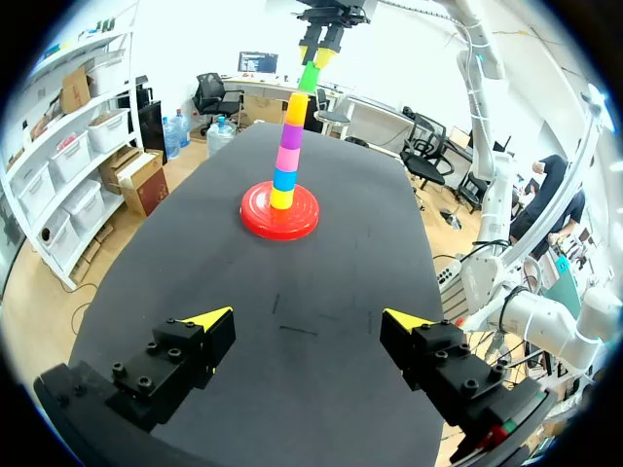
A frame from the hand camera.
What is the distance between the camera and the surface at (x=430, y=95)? 6.5 feet.
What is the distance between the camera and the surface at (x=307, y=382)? 0.8 feet.
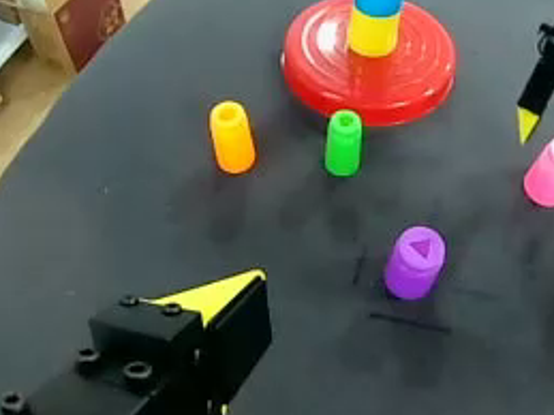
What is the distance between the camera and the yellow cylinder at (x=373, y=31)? 1.3 feet.
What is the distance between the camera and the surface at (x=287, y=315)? 1.0 feet.
